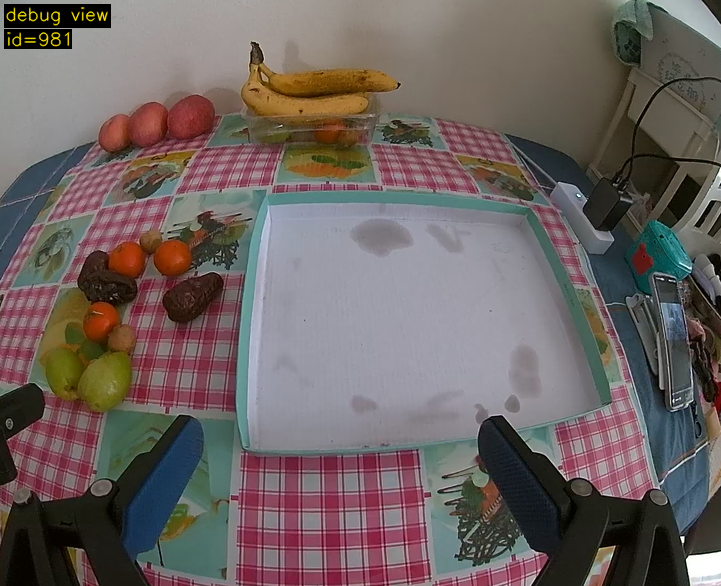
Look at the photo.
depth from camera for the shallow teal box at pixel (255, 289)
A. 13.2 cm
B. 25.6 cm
B
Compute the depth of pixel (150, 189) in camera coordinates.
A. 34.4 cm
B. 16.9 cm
A
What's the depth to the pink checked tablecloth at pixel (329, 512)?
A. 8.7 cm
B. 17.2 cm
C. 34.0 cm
B
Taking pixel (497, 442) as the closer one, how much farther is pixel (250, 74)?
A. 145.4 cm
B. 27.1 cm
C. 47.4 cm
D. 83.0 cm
B
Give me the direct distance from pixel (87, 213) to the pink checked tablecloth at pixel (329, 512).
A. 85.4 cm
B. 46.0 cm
B
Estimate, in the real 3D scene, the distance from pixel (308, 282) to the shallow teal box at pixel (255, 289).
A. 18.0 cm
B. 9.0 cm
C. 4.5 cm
C
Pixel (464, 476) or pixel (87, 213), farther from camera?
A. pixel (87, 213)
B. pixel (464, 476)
A
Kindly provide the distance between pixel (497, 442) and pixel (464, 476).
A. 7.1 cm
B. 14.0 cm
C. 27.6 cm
B
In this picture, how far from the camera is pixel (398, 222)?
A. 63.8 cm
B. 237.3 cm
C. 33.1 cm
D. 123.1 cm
C
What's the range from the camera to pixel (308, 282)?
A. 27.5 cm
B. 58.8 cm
A
